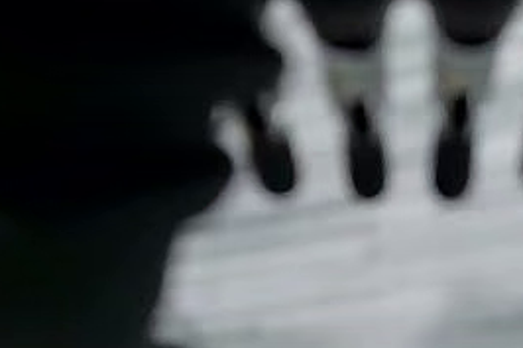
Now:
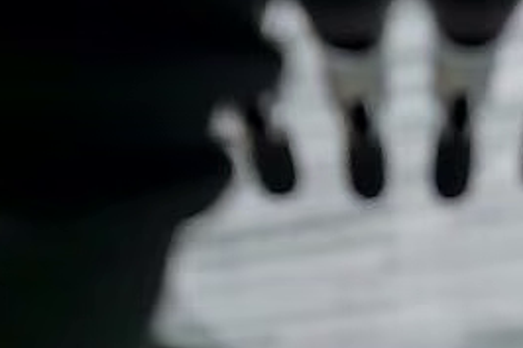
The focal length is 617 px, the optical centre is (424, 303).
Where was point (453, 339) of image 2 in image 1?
[437, 327]
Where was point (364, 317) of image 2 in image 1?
[348, 307]
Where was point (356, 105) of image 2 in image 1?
on the gripper
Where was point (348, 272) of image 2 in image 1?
[332, 261]
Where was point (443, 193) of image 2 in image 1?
on the gripper
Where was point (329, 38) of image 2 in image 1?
on the gripper
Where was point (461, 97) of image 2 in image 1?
on the gripper
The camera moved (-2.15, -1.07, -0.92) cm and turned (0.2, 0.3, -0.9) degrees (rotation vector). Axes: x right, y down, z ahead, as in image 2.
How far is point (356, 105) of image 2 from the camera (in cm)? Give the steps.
Match in image 1: it moves with the camera, so can't triangulate
Depth by eye ≈ 17.6 cm
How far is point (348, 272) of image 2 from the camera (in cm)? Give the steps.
Match in image 1: (332, 261)
Lens distortion: small
Corrected for the turn = (332, 261) rotated by (-0.2, -0.3, 0.9) degrees = (329, 262)
Shift in x = 329 - 348 = -19 px
Pixels from centre = 329 - 424 = -95 px
Depth = (focal length * move right - pixels from centre * move ahead) / shift = (617 * (-2.15) - (-95) * (-0.92)) / (-19) = (-1326.55 - 87.4) / (-19) = -1413.95 / (-19) = 74.4 cm
